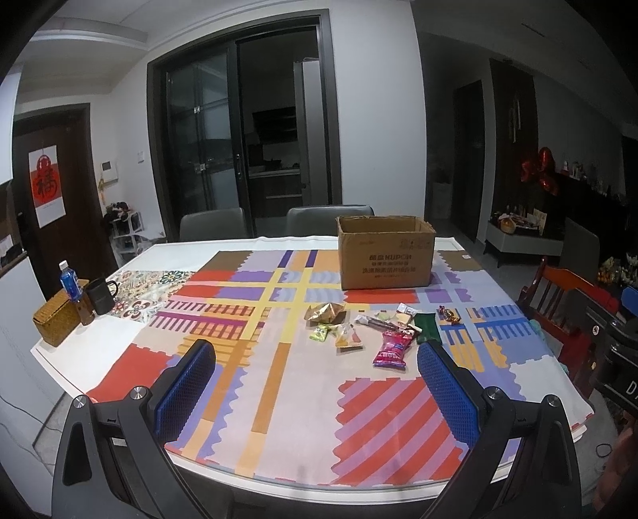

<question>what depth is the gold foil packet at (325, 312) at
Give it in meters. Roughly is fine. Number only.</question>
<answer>0.50</answer>
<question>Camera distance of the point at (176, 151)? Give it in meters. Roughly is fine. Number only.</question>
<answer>1.69</answer>
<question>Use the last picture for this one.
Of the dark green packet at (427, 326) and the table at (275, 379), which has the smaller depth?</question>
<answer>table</answer>
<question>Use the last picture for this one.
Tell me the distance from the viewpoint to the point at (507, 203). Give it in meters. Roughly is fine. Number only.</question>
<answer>2.08</answer>
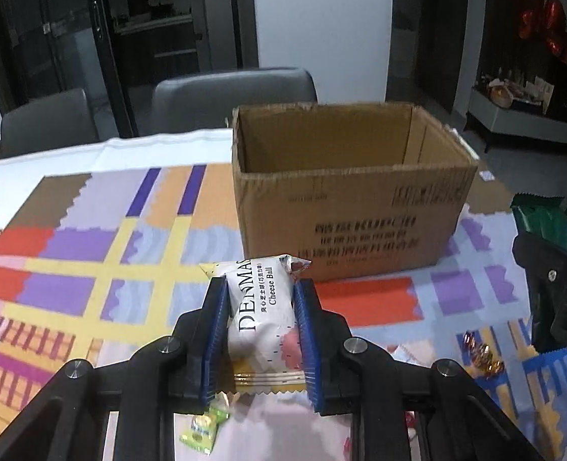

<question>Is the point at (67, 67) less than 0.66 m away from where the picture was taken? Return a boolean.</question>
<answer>false</answer>
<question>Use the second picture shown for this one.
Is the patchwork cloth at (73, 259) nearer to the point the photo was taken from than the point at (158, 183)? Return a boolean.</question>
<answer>true</answer>
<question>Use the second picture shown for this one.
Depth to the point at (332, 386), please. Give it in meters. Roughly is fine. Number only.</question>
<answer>0.07</answer>
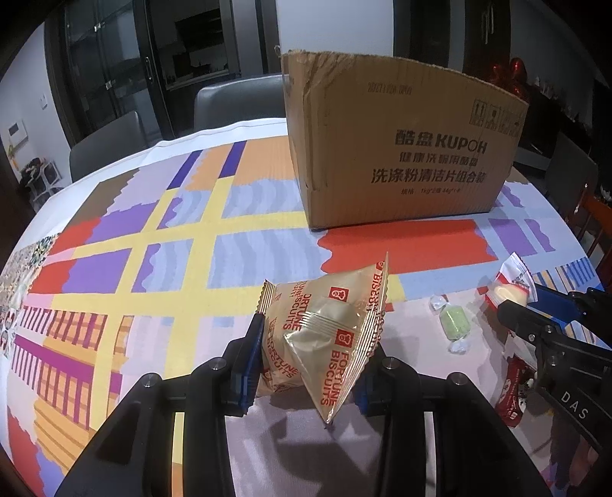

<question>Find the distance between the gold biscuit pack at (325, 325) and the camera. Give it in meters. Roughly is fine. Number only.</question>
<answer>0.08</answer>
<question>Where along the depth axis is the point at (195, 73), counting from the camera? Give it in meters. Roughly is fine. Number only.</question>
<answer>2.28</answer>
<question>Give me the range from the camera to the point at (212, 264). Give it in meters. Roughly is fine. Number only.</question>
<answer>0.20</answer>
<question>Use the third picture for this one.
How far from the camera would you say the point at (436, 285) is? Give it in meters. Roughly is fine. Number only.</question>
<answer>0.17</answer>
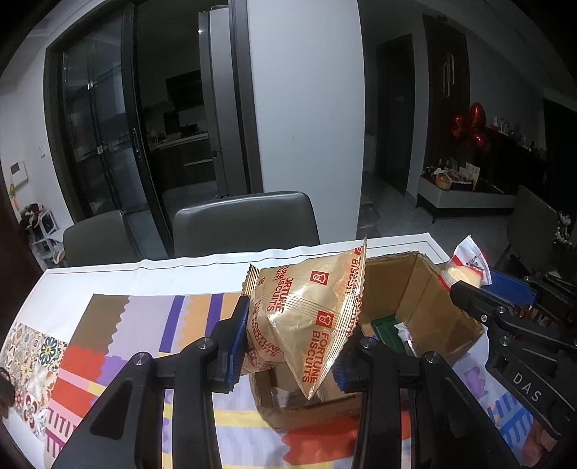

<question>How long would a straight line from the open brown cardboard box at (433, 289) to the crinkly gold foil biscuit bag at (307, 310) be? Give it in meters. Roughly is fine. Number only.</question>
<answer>0.25</answer>
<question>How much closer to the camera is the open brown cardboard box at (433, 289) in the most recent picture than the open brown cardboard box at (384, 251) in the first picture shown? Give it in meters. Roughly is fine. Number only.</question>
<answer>0.32</answer>
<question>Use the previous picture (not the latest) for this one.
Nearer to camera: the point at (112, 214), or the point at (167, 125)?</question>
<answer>point at (112, 214)</answer>
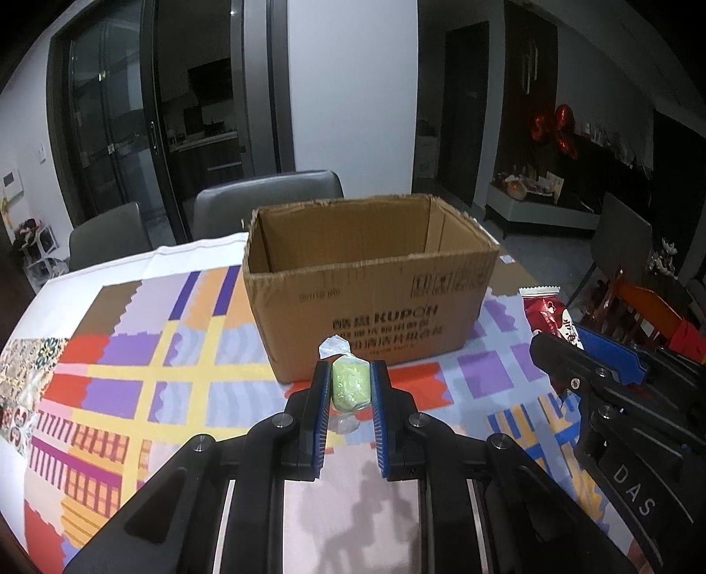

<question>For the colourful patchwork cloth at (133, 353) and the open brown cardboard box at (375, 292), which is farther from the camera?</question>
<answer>colourful patchwork cloth</answer>
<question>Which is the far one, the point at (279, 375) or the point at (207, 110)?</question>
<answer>point at (207, 110)</answer>
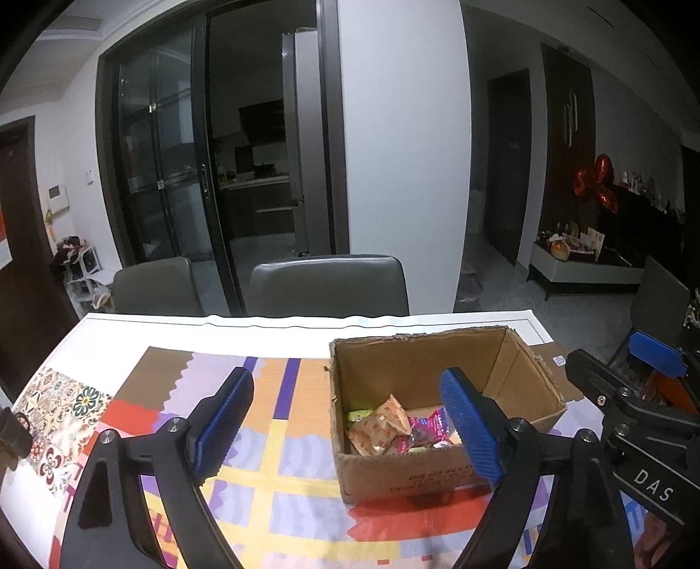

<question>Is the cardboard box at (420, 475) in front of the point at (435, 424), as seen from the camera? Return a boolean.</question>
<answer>true</answer>
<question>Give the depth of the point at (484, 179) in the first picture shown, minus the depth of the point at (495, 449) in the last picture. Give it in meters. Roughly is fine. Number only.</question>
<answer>2.21</answer>
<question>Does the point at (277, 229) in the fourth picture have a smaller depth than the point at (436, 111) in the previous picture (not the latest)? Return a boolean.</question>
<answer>true</answer>
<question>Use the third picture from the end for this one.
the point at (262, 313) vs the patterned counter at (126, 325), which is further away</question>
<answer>patterned counter at (126, 325)</answer>
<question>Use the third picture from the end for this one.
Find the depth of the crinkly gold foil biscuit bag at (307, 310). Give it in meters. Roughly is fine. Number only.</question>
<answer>0.08</answer>
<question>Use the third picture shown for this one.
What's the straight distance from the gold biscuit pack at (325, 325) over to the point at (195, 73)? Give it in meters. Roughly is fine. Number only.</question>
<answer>3.77</answer>
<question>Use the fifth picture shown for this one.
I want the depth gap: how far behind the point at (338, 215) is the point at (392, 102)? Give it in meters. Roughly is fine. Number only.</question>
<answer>0.70</answer>
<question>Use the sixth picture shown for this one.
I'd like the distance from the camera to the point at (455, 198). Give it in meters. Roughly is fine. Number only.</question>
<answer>1.18</answer>
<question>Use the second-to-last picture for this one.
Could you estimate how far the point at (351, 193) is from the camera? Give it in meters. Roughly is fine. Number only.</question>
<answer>1.33</answer>
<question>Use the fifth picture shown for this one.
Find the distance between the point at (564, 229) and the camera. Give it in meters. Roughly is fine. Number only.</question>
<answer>2.14</answer>
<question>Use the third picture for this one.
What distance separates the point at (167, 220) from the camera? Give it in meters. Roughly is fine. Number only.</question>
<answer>0.25</answer>
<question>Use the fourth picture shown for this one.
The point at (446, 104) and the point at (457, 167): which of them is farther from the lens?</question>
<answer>point at (457, 167)</answer>
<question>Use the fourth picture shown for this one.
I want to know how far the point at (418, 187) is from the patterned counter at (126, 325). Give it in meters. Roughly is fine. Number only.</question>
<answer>2.68</answer>
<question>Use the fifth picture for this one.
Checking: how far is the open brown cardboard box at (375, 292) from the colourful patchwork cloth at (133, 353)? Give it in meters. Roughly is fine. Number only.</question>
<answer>0.39</answer>
